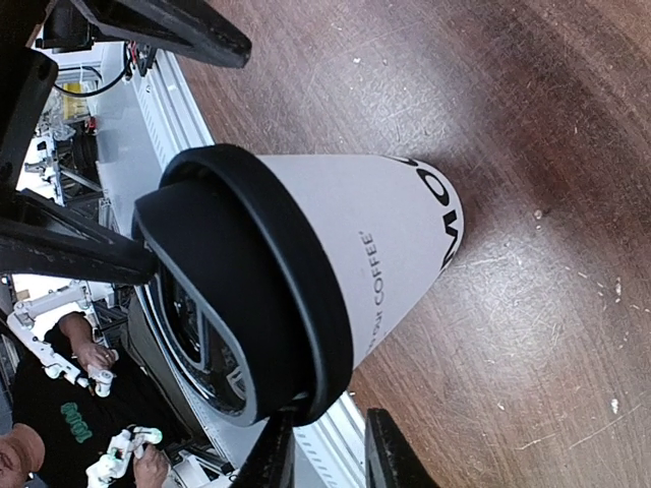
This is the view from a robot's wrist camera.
how far away is pixel x=488, y=289 from the camera in this shot
Use a full sentence.
The depth of pixel x=488, y=289 is 15.4 cm.
Estimate how far from the lens pixel x=54, y=180 is. Use a full sentence.
In this image, the depth of pixel x=54, y=180 is roughly 268.2 cm.
Is pixel x=516, y=325 more in the foreground than pixel x=152, y=376? True or false?
True.
I'd like to know the distance between pixel x=169, y=326 and pixel x=516, y=325. Use a full sentence.
In the real scene, pixel x=169, y=326 and pixel x=516, y=325 are separated by 14.9 cm, point to point.
Which has more distance from the camera: pixel x=575, y=424 or pixel x=169, y=326? Use a full sentence.
Comparing how far pixel x=169, y=326 and pixel x=575, y=424 are from the camera, the farther is pixel x=575, y=424.
distance from pixel x=114, y=341 to pixel x=54, y=180? Use a full sentence.
The distance of pixel x=114, y=341 from pixel x=54, y=180 is about 295.9 cm.
